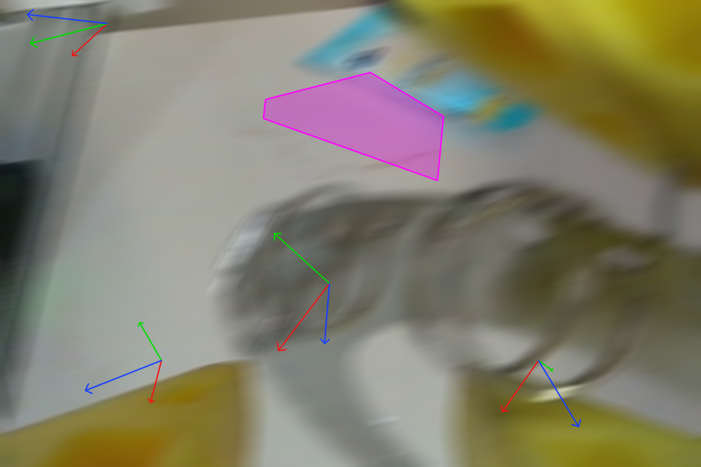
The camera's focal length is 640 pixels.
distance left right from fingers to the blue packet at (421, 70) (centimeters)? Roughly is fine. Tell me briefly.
From here, 5 cm right.

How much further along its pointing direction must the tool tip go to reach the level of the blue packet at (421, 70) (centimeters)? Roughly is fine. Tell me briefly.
36 cm along the approach axis.

